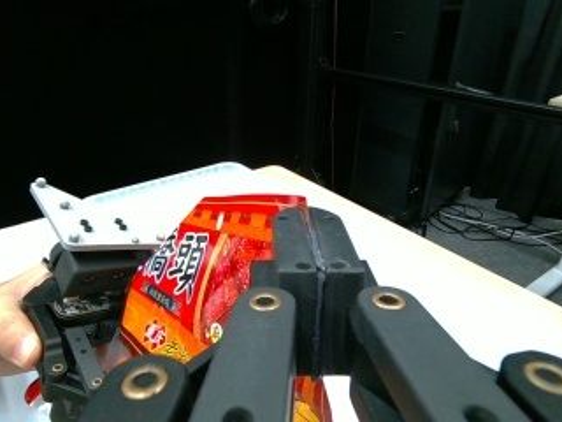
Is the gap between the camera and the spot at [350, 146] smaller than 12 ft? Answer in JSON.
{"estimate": true}
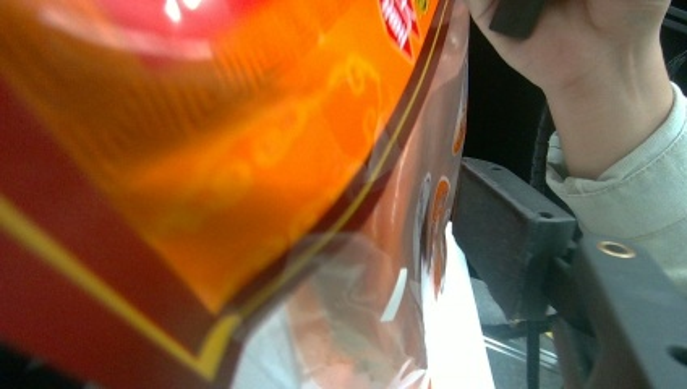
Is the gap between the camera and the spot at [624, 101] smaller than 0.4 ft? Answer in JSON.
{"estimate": false}
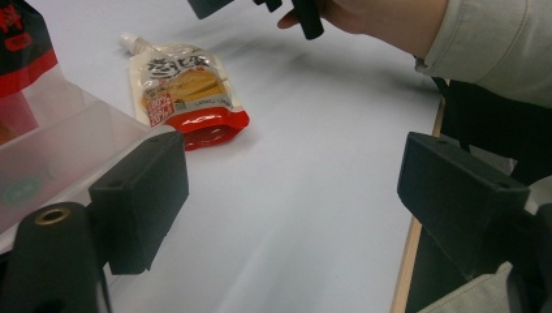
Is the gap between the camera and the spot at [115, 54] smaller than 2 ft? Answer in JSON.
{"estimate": true}
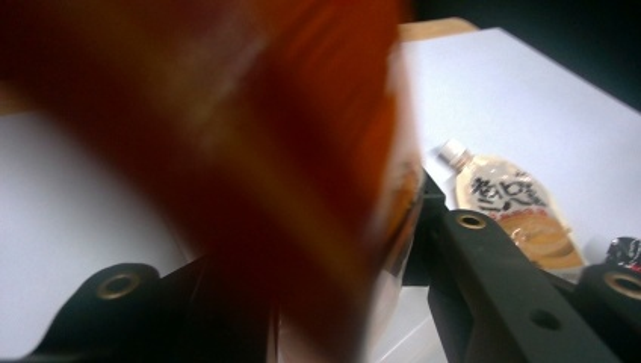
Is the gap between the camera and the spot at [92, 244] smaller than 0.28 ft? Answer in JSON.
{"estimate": false}
